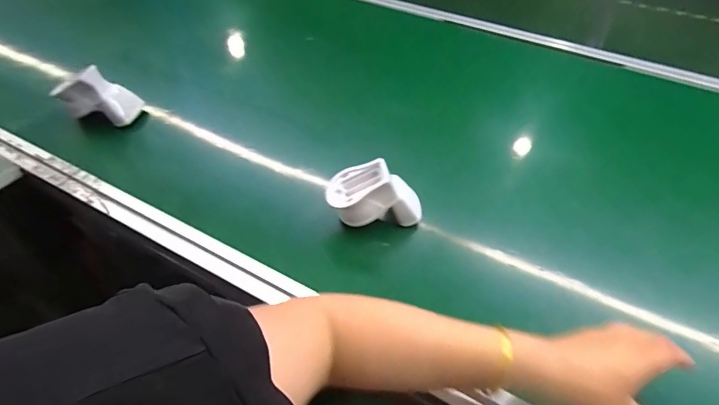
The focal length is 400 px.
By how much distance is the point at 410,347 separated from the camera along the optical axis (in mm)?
338

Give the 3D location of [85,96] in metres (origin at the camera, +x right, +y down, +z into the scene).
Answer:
(-0.437, -0.169, 0.646)

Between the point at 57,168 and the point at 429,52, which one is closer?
the point at 57,168

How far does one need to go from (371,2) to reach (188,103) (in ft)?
3.181

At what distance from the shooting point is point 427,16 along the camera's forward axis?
0.974m

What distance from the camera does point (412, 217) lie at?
541 mm

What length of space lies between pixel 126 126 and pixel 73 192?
0.506 feet

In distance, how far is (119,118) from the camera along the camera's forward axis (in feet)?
2.187

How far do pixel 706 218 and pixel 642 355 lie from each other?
1.154ft

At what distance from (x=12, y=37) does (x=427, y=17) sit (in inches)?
68.04

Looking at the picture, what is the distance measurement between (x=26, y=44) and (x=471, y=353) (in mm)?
2177

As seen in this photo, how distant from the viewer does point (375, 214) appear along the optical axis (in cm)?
52.2

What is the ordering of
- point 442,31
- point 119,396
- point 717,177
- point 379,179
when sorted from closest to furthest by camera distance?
point 119,396 → point 379,179 → point 717,177 → point 442,31

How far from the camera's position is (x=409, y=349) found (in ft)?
1.111

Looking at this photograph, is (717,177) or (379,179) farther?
(717,177)

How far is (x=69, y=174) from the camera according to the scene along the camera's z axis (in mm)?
601

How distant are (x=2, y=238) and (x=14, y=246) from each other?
21 mm

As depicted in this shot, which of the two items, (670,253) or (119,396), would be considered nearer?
(119,396)

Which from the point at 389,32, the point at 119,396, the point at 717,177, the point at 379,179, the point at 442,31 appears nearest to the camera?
the point at 119,396

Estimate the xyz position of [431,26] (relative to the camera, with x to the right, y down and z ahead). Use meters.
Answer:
(0.190, -0.458, 1.015)

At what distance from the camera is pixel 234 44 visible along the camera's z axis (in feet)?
4.649

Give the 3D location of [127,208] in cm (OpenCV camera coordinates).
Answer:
(-32.4, 0.9, 56.8)

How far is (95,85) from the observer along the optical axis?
633 millimetres
